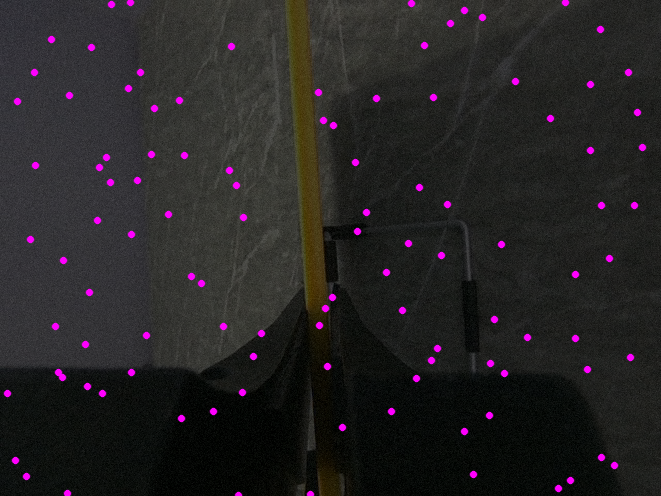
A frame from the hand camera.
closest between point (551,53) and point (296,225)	point (551,53)
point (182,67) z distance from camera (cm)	64
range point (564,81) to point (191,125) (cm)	54
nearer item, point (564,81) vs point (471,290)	point (564,81)
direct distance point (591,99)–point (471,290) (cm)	14
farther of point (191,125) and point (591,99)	point (191,125)
